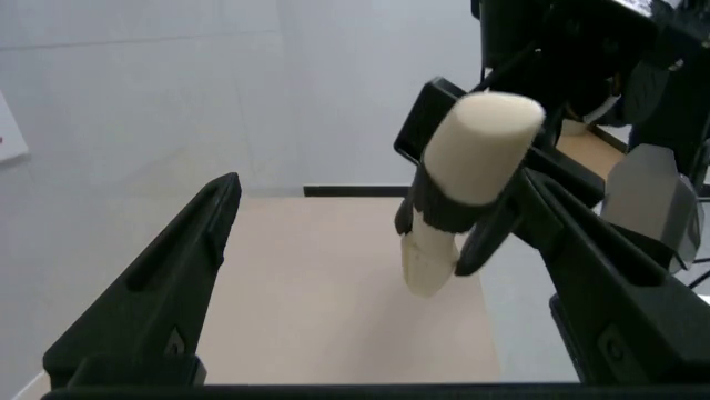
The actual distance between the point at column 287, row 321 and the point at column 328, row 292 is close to 0.080 meters.
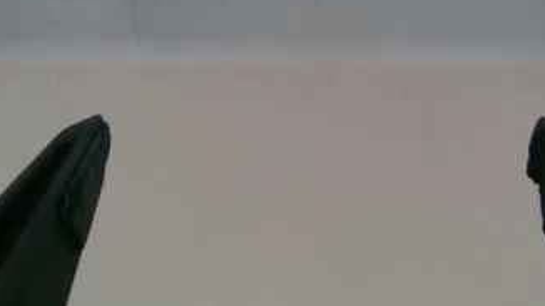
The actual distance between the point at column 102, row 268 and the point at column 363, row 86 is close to 0.337 meters.
